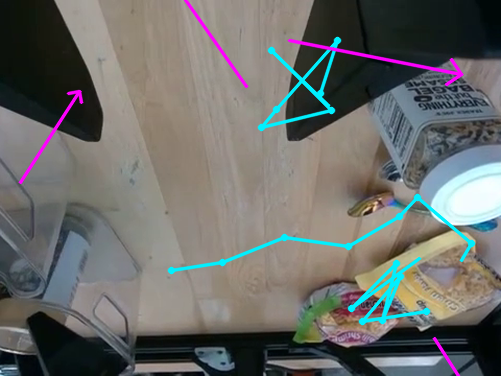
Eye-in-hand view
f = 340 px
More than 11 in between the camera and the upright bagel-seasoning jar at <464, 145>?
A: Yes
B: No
B: No
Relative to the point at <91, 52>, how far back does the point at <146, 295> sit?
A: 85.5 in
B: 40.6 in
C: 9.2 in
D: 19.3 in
C: 9.2 in
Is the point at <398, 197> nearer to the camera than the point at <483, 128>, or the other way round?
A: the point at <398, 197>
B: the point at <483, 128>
B: the point at <483, 128>
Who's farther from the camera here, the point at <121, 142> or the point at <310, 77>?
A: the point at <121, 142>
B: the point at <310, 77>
A: the point at <121, 142>
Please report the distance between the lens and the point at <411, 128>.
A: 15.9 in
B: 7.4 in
B: 7.4 in
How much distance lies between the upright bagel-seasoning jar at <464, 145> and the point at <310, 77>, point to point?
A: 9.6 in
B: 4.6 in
B: 4.6 in
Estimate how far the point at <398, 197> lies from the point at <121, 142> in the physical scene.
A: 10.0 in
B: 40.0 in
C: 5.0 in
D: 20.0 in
A: 10.0 in
